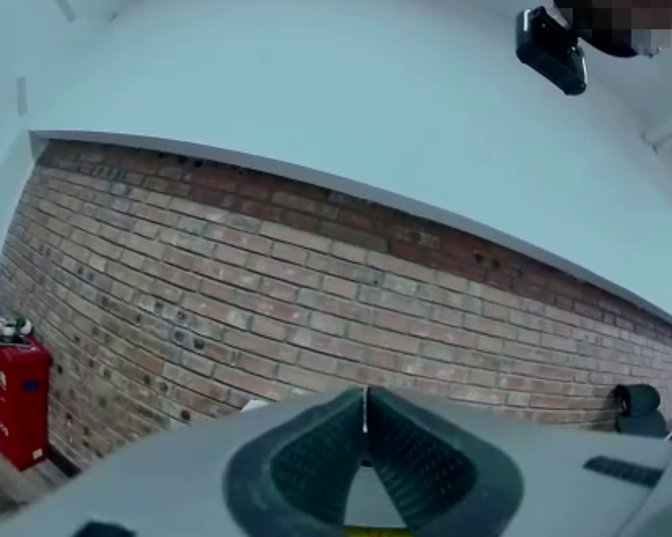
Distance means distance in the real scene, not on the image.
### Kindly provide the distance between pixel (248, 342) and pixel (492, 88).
Straight line: 51.6 in.

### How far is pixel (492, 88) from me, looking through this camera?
Approximately 29.8 in.

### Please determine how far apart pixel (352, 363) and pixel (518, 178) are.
About 32.2 in.

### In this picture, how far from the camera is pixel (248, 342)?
Maybe 27.0 in.

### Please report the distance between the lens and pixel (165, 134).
26.1 in.

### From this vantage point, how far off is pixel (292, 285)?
28.5 in or so.

